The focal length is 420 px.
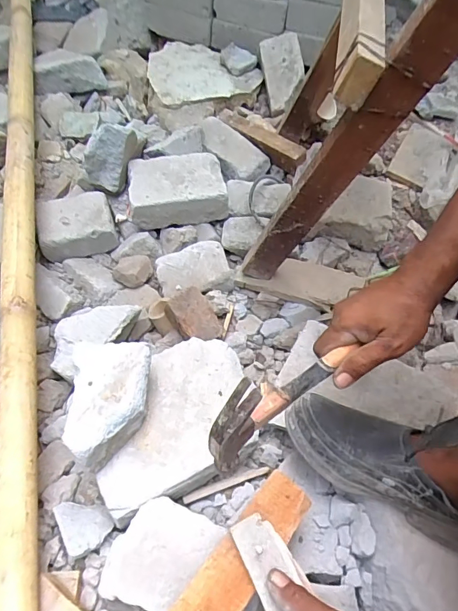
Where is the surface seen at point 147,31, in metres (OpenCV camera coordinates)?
(-0.256, -0.860, 1.318)

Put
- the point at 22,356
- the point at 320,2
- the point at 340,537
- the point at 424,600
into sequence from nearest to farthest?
the point at 424,600
the point at 340,537
the point at 22,356
the point at 320,2

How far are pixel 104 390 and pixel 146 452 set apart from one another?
0.350ft

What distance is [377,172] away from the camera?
1.003 m

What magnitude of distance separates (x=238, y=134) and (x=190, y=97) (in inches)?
8.55

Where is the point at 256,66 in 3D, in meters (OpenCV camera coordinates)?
(0.076, -0.666, 1.168)

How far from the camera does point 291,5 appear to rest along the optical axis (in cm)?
118.6

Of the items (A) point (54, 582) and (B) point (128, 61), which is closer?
(A) point (54, 582)

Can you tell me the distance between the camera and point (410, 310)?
41.4 centimetres

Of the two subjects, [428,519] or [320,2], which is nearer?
[428,519]

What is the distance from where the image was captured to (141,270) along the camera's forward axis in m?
0.827

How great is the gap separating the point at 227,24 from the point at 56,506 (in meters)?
1.301

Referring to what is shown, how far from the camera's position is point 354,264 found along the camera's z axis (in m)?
0.899

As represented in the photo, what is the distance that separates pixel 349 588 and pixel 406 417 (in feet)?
0.807

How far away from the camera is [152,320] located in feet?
2.612

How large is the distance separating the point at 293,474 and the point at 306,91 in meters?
0.796

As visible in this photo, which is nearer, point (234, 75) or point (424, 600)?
point (424, 600)

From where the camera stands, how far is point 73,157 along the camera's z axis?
102.5 cm

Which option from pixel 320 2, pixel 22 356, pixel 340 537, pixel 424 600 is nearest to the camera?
pixel 424 600

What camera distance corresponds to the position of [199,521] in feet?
1.661

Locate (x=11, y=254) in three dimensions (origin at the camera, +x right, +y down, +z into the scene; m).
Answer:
(-0.365, -0.085, 0.709)

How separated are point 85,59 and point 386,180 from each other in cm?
82.2

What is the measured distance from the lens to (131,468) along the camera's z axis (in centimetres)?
56.6
